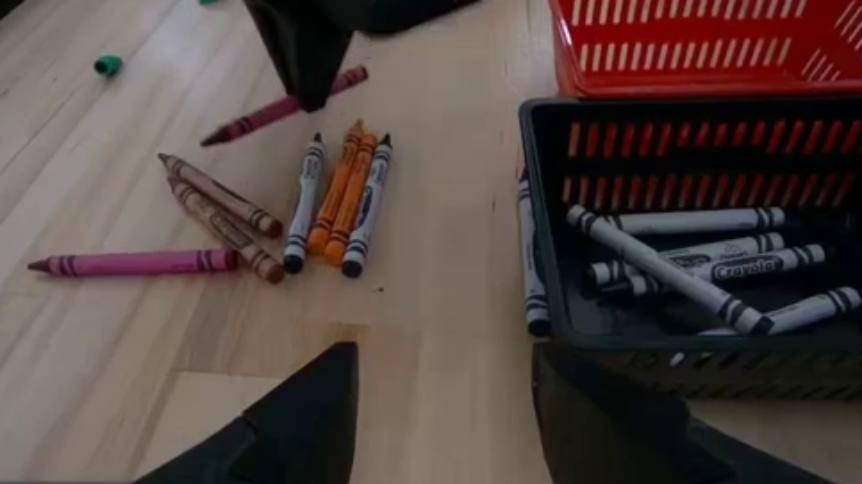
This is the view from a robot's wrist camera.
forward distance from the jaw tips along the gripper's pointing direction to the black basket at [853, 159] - 0.129 m.
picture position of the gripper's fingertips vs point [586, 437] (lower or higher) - Higher.
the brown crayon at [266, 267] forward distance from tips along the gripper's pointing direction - 0.127 m.
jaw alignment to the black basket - Right: 0.165 m, then up: 0.020 m.
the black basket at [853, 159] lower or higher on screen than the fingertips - Higher.
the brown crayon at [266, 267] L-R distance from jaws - Left: 0.067 m.
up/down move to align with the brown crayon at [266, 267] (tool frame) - Down: 0.024 m.
